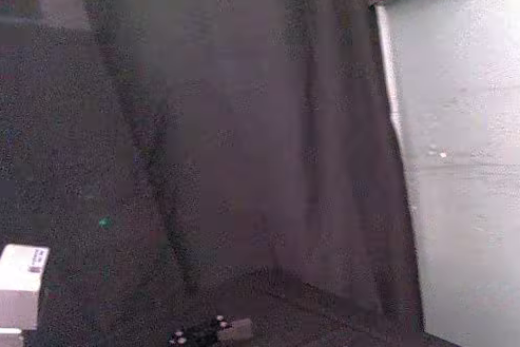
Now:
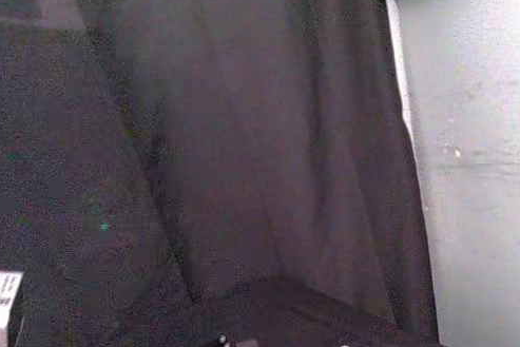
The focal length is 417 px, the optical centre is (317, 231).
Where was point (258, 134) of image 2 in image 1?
[254, 133]
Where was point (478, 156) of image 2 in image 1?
[462, 157]
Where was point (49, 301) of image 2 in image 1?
[52, 289]
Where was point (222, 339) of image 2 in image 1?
[218, 317]
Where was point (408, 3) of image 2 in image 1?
[398, 12]
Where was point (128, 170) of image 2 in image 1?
[129, 165]
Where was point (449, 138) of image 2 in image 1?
[435, 140]
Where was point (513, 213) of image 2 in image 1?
[494, 211]
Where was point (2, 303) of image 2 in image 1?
[34, 271]
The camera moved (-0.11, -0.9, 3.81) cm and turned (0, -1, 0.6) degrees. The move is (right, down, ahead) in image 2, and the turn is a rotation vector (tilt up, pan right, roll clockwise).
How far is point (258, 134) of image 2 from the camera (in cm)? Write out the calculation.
In image 1: (254, 133)
Lens distortion: small
With the camera's turn undone = (254, 133) rotated by (0, 1, -0.6) degrees = (260, 134)
Parallax in x = 260 - 258 = 2 px, too small to triangulate
Depth by eye ≈ 76.5 cm
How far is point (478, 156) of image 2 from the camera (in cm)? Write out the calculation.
In image 1: (462, 157)
Lens distortion: small
With the camera's turn undone = (462, 157) rotated by (0, 1, -0.6) degrees = (469, 155)
Parallax in x = 469 - 478 = -9 px, too small to triangulate
Depth by eye ≈ 72.8 cm
